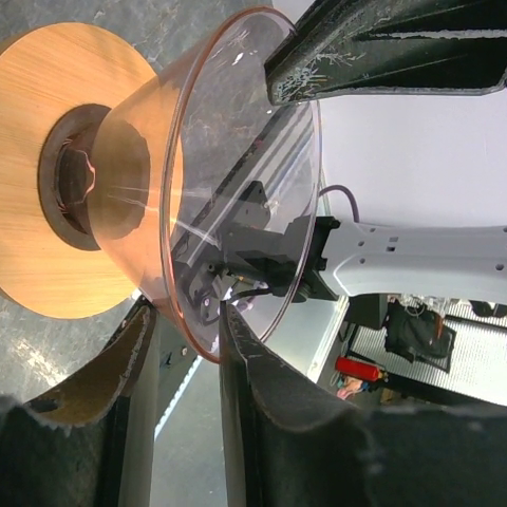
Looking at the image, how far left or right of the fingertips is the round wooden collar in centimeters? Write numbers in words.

five centimetres left

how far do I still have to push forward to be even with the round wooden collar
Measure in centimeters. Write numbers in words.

eight centimetres

